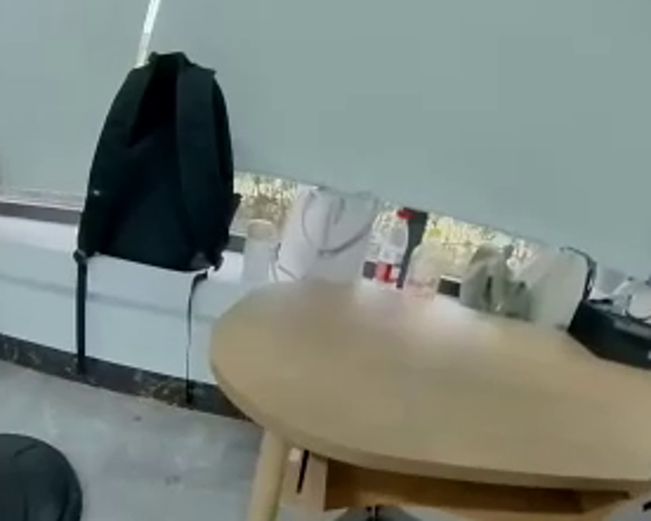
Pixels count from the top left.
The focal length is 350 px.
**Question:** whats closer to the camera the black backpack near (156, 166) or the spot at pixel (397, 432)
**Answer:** The spot at pixel (397, 432)

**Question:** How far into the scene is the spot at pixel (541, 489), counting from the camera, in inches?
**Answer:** About 12.8 inches

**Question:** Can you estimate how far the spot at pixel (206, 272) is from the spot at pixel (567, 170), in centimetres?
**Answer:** About 106.3 centimetres

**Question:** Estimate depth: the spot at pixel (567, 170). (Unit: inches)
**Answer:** About 37.4 inches

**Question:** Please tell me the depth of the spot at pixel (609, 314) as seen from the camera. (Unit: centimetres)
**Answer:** About 63.8 centimetres

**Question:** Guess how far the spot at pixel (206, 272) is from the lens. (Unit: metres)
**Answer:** About 0.844 metres

